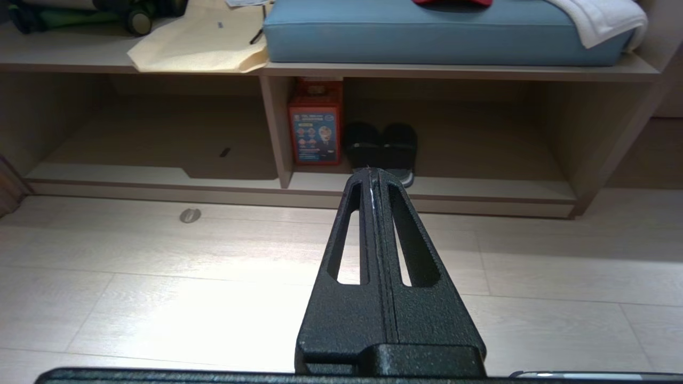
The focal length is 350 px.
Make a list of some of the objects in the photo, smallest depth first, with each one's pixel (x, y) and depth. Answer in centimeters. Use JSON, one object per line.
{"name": "blue cushion", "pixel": [507, 32], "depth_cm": 67.0}
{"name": "beige cloth bag", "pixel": [212, 36], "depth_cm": 83.8}
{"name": "red box", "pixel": [315, 109], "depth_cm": 92.0}
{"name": "round metal floor stopper", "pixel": [190, 215], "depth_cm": 101.0}
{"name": "black slipper", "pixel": [362, 142], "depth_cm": 105.2}
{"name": "black slipper", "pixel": [400, 141], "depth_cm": 105.4}

